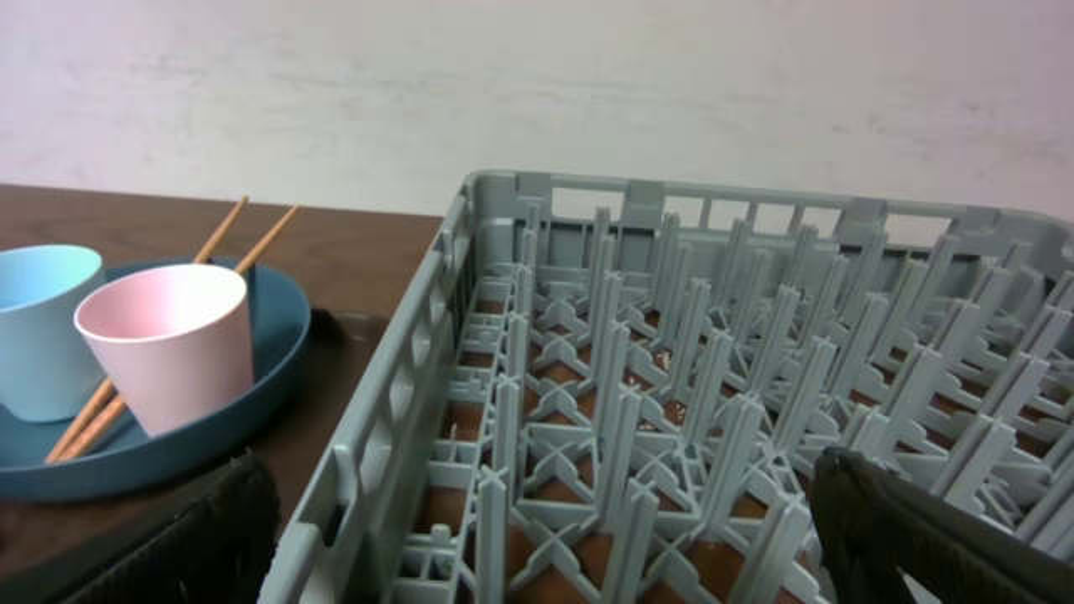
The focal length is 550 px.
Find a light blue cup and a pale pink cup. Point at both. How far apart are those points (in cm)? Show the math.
Light blue cup: pixel (51, 274), depth ≈ 31.4 cm
Pale pink cup: pixel (161, 321), depth ≈ 30.3 cm
Gap in the image plane ≈ 7.7 cm
Depth gap = 31.4 − 30.3 = 1.1 cm
Total distance = √(gap in the image plane² + depth gap²) = √(7.7² + 1.1²) = 7.8 cm
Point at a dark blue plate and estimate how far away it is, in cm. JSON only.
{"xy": [131, 460], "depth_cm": 24.9}
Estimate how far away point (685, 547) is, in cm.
26.1
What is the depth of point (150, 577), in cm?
6.8
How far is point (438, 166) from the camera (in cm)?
59.0
